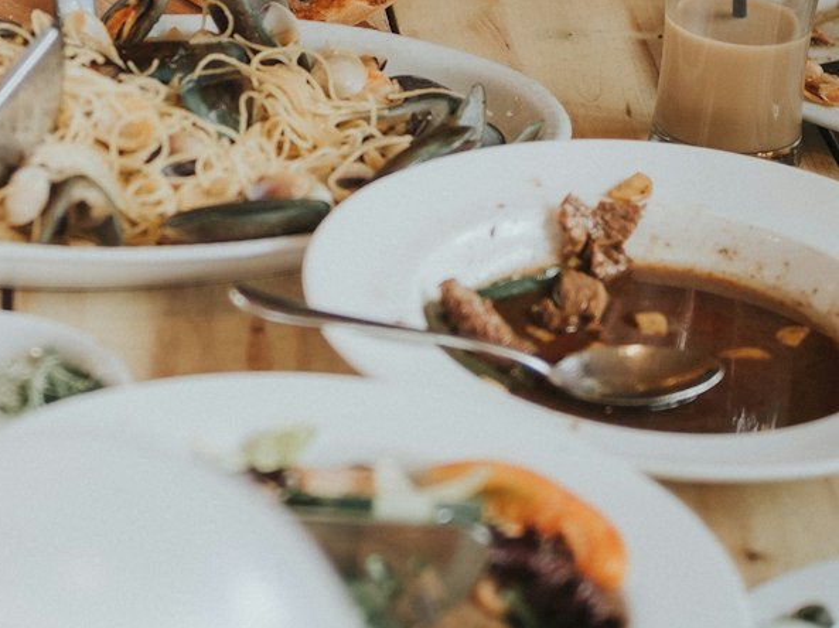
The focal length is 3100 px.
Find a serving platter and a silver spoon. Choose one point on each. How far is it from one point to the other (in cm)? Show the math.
Serving platter: pixel (164, 259), depth: about 125.6 cm
Silver spoon: pixel (566, 376), depth: about 122.1 cm
Gap in the image plane: about 16.3 cm
Depth gap = 125.6 - 122.1 = 3.5 cm
Distance = sqrt(gap in the image plane^2 + depth gap^2) = sqrt(16.3^2 + 3.5^2) = 16.7 cm
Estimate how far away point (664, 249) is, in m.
1.322
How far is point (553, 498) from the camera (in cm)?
110.0
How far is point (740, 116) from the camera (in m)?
1.420
